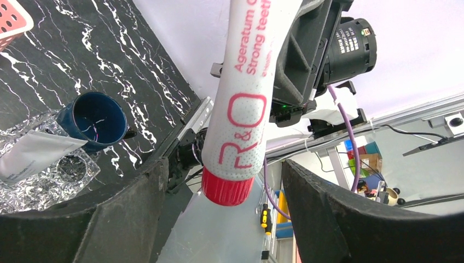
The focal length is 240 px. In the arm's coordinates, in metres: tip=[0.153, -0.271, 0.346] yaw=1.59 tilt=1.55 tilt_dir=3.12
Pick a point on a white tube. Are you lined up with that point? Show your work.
White tube: pixel (261, 17)
Spot straight below the gripper: (6, 235)
Offset right in the picture ≈ -0.071 m (measured in the arm's xy plane; from this camera angle, the point appears right of the landing spot)
Offset up in the picture ≈ -0.004 m
Picture right, in the arm's axes = (cos(yaw), sin(yaw)) = (cos(1.59), sin(1.59)) = (-0.019, 1.000)
Picture up, in the arm's axes = (-sin(yaw), cos(yaw)) = (-1.000, -0.019)
Move = offset right * picture right + offset up * picture up = -0.071 * (-0.019, 1.000) + (-0.004) * (-1.000, -0.019) = (0.005, -0.071) m
Target = tip + move = (0.153, -0.271) + (0.005, -0.071) = (0.158, -0.342) m
Length of the move = sqrt(0.005^2 + (-0.071)^2) = 0.071 m
Lined up (within 0.02 m)? 0.071 >= 0.02, so no
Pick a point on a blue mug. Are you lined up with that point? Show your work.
Blue mug: pixel (92, 120)
Spot straight below the gripper: (6, 235)
Offset right in the picture ≈ 0.029 m
Offset up in the picture ≈ 0.200 m
Picture right, in the arm's axes = (cos(yaw), sin(yaw)) = (cos(1.59), sin(1.59)) = (-0.019, 1.000)
Picture up, in the arm's axes = (-sin(yaw), cos(yaw)) = (-1.000, -0.019)
Move = offset right * picture right + offset up * picture up = 0.029 * (-0.019, 1.000) + 0.200 * (-1.000, -0.019) = (-0.201, 0.025) m
Target = tip + move = (0.153, -0.271) + (-0.201, 0.025) = (-0.048, -0.246) m
Length of the move = sqrt((-0.201)^2 + 0.025^2) = 0.203 m
Lined up (within 0.02 m)? 0.203 >= 0.02, so no
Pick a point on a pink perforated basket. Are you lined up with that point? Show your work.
Pink perforated basket: pixel (16, 23)
Spot straight below the gripper: (6, 235)
Offset right in the picture ≈ -0.130 m (measured in the arm's xy plane; from this camera angle, the point appears right of the landing spot)
Offset up in the picture ≈ 0.242 m
Picture right, in the arm's axes = (cos(yaw), sin(yaw)) = (cos(1.59), sin(1.59)) = (-0.019, 1.000)
Picture up, in the arm's axes = (-sin(yaw), cos(yaw)) = (-1.000, -0.019)
Move = offset right * picture right + offset up * picture up = -0.130 * (-0.019, 1.000) + 0.242 * (-1.000, -0.019) = (-0.240, -0.135) m
Target = tip + move = (0.153, -0.271) + (-0.240, -0.135) = (-0.087, -0.406) m
Length of the move = sqrt((-0.240)^2 + (-0.135)^2) = 0.275 m
Lined up (within 0.02 m)? 0.275 >= 0.02, so no
